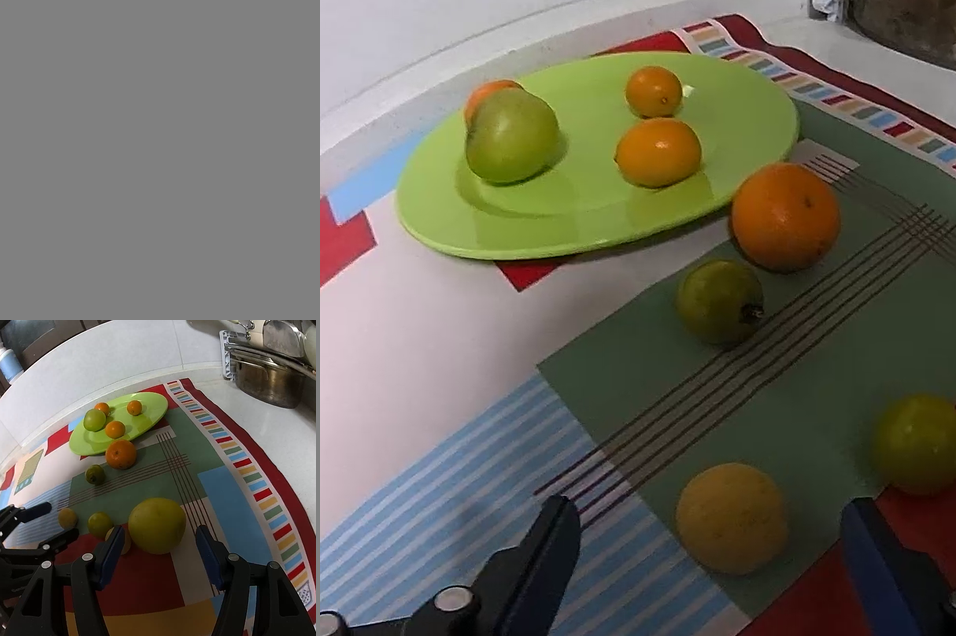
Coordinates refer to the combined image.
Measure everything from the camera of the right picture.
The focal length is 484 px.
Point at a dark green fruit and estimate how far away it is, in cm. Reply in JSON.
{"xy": [720, 300], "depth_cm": 15.0}
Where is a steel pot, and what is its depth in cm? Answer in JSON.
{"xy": [939, 11], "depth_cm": 29.3}
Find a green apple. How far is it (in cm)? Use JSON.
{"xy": [512, 135], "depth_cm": 19.3}
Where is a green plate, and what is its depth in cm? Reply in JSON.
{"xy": [527, 224], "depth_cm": 18.9}
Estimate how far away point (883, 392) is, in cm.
15.5
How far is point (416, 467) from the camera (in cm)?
14.3
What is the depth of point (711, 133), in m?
0.235
